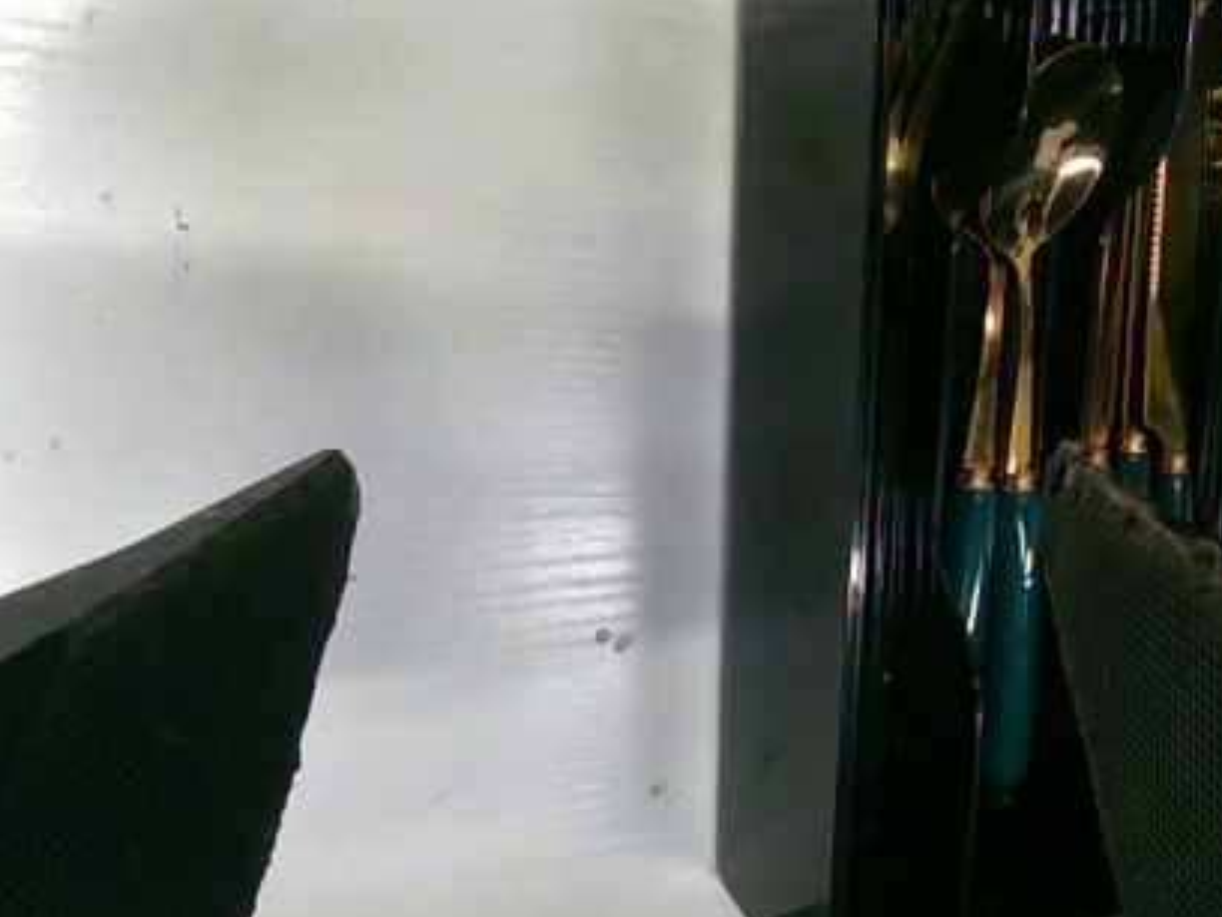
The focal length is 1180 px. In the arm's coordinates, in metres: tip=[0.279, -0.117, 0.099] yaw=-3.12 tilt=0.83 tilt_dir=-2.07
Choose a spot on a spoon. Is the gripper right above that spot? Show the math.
Spoon: at (1061, 136)
Going straight down, the gripper lands at: (489, 350)
Gap right in the image ≈ 0.114 m
Gap up in the image ≈ 0.041 m
Image right, in the arm's axes = (cos(yaw), sin(yaw)) = (cos(-3.12), sin(-3.12)) = (-1.000, -0.022)
Image up, in the arm's axes = (-sin(yaw), cos(yaw)) = (0.022, -1.000)
Move = gap right · image right + gap up · image up = 0.114 · (-1.000, -0.022) + 0.041 · (0.022, -1.000) = (-0.113, -0.044) m
New position = tip + move = (0.279, -0.117) + (-0.113, -0.044) = (0.166, -0.161) m
Length of the move = √((-0.113)² + (-0.044)²) = 0.121 m
Lined up (within 0.02 m)? 0.121 ≥ 0.02, so no
